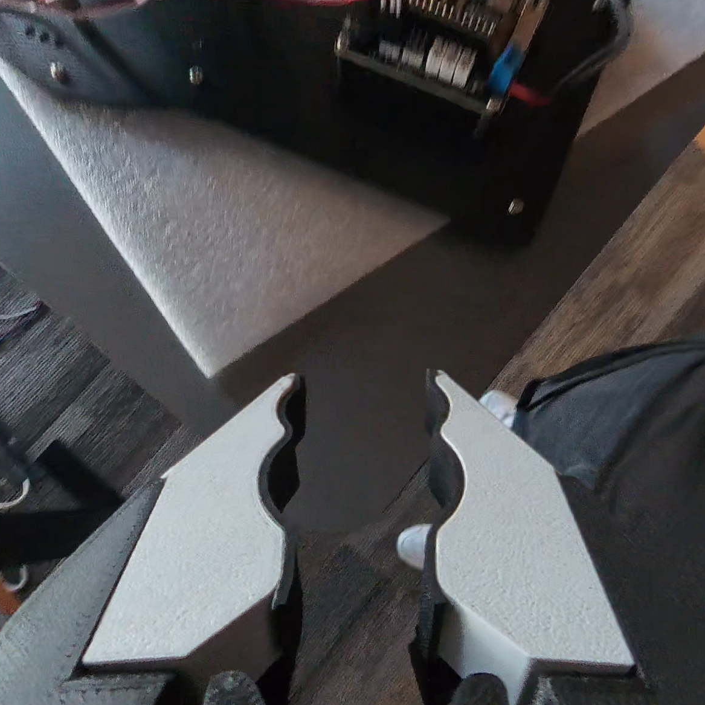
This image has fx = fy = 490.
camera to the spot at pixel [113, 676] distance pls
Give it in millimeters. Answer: Roughly 58 millimeters.
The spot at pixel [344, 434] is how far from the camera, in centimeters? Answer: The camera is 18.9 centimeters from the spot at pixel [344, 434].
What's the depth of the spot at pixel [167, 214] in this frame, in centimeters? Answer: It's roughly 21.1 centimeters from the lens.
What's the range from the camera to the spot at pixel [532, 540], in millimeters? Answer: The camera is 75 millimeters from the spot at pixel [532, 540].
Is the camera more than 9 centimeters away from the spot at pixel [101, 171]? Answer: yes
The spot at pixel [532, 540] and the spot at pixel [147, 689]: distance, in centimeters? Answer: ~5.9 centimeters
